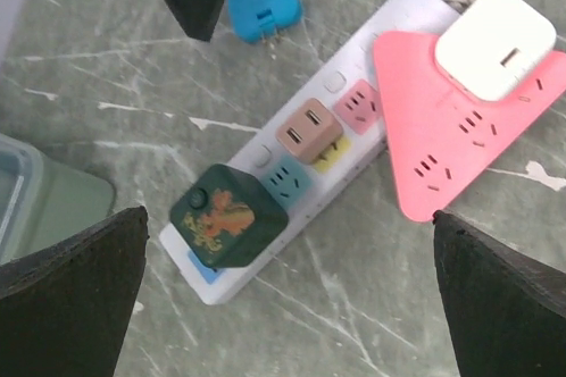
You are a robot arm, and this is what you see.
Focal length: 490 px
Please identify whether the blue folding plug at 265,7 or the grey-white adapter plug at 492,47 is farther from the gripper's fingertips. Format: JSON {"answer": "blue folding plug"}
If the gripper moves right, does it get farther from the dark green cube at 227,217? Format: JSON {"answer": true}
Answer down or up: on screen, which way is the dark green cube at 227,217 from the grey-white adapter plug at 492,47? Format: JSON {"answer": "down"}
